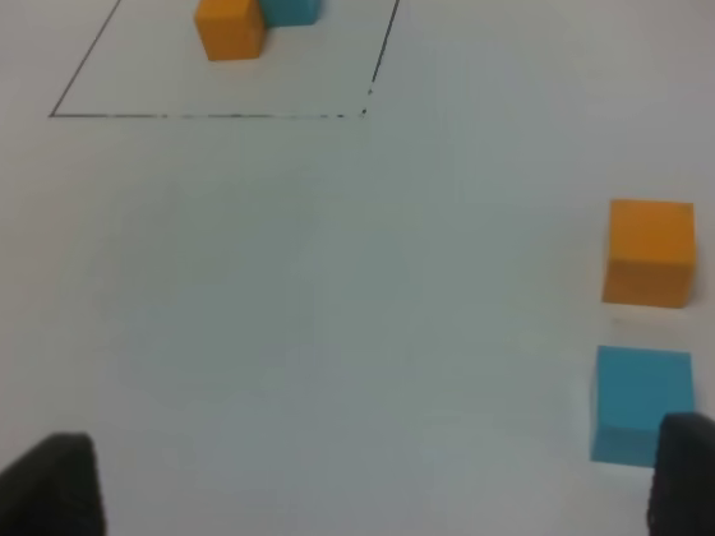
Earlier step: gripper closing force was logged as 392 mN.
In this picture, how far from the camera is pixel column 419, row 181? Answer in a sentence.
I'd say 46.8 centimeters.

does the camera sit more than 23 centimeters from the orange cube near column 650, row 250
yes

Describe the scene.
A pale, smooth surface holds orange and blue blocks, with one of each on the right and another pair at the top left, near or inside an area outlined with dark lines. Dark, blurry gripper fingers show at the lower left and lower right corners.

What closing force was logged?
The logged closing force was 392 mN.

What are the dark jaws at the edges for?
Gripping and picking up objects

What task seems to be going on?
Picking up and arranging colored blocks

